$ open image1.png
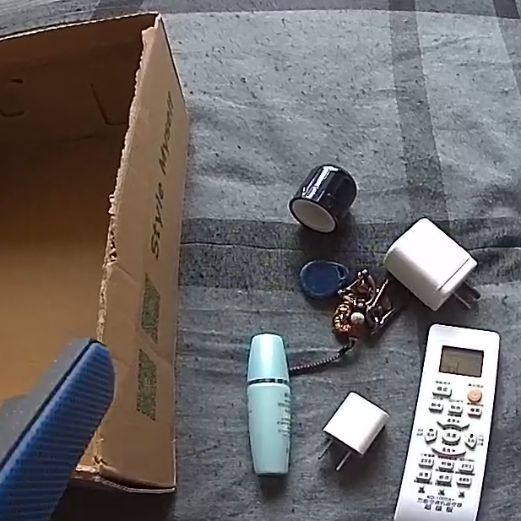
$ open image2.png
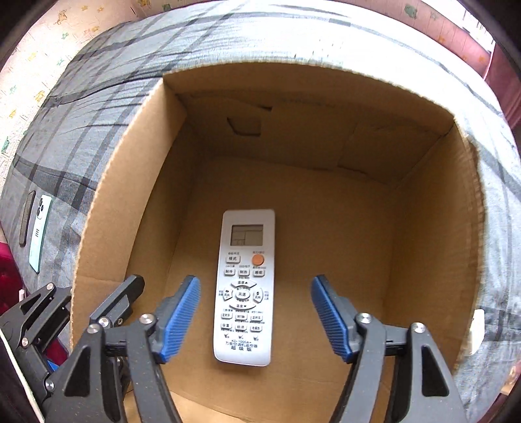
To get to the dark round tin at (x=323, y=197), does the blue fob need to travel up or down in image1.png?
up
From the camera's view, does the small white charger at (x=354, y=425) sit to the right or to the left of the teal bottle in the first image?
right
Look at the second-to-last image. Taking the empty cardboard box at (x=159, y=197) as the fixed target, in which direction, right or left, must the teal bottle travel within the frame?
left
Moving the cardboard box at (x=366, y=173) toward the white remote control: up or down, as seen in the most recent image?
down
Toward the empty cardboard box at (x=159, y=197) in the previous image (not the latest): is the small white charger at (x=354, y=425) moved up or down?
up
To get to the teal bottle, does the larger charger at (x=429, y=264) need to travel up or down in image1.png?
down
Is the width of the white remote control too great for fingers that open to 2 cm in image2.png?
yes
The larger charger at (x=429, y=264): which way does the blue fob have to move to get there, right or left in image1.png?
right
